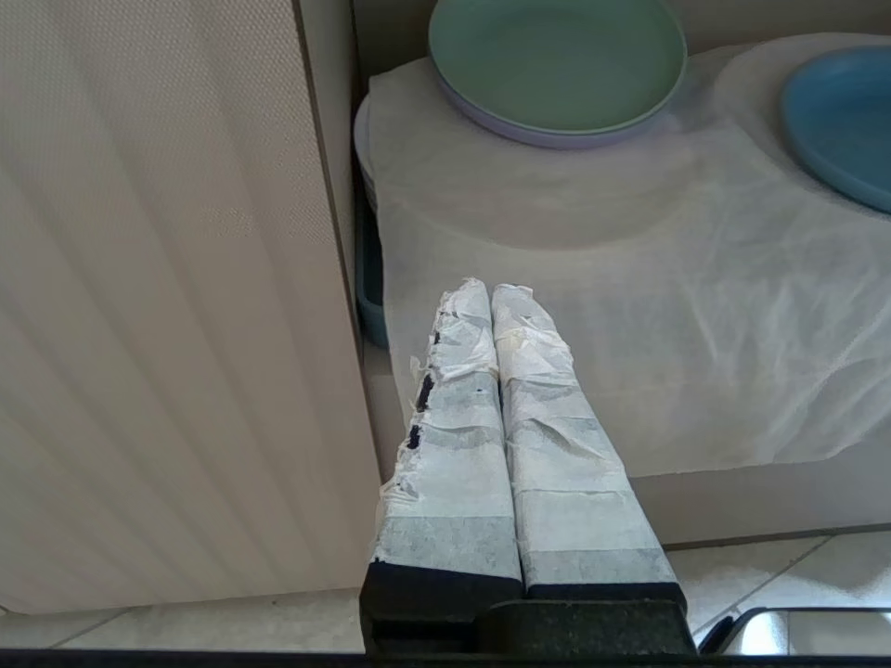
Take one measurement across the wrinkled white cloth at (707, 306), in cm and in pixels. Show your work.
Actual span ≈ 35.1 cm
Endpoints: (692, 57), (718, 467)
Span in the image = √((718 - 692)² + (467 - 57)²) = 411 px
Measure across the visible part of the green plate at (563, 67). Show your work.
Actual span ≈ 18.9 cm
Endpoints: (436, 67), (683, 67)
Span in the image = 683 - 436 = 247 px
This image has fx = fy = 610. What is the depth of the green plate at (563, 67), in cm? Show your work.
Depth = focal length × actual span / span in the image = 610 × 18.9 / 247 = 46.7 cm
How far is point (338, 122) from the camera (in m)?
0.326
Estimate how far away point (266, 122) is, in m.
0.225
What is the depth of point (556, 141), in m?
0.430
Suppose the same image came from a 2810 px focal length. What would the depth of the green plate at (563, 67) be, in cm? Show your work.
Depth = focal length × actual span / span in the image = 2810 × 18.9 / 247 = 215.0 cm
